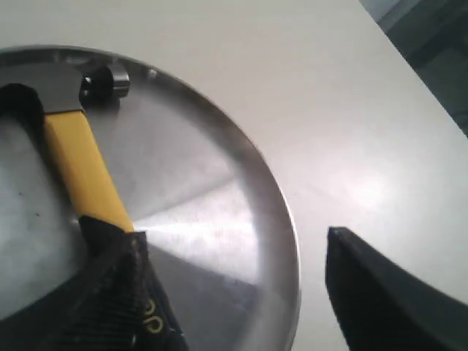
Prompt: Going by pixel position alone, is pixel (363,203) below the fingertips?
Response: No.

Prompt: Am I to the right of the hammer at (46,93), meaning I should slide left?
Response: Yes.

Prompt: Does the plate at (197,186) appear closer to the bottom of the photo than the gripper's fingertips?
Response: No.

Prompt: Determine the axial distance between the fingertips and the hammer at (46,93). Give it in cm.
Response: Around 10.8 cm.

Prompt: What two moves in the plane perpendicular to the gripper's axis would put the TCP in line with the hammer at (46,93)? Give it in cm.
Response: 10.9 cm to the left, then 3.4 cm up.

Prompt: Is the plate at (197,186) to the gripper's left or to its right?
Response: Left.

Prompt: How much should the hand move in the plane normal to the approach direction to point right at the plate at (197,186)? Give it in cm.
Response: 2.6 cm to the left, then 3.5 cm down.

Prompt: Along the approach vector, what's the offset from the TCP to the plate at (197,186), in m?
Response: Around 0.129 m.

